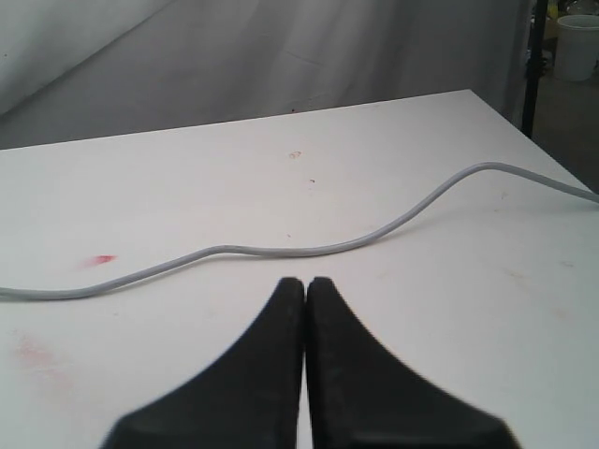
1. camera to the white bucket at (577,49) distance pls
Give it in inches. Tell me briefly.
The camera is 100.6 inches from the white bucket at (577,49).
